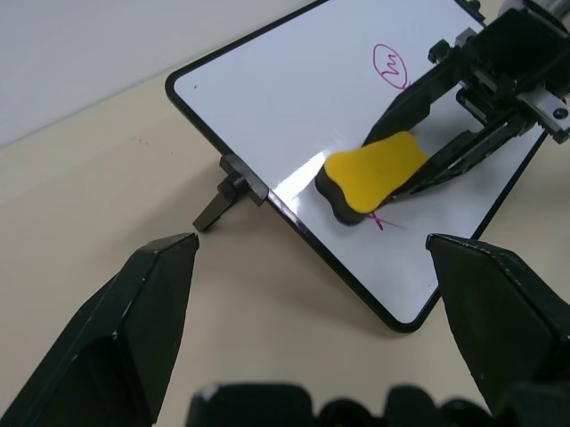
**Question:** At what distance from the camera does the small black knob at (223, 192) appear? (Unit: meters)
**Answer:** 0.153 meters

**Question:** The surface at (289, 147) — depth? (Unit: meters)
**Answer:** 0.174 meters

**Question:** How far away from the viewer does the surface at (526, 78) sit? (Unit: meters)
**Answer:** 0.177 meters

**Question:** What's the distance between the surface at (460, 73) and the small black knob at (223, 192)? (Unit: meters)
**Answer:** 0.145 meters

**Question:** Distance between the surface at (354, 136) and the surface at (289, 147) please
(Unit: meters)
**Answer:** 0.037 meters

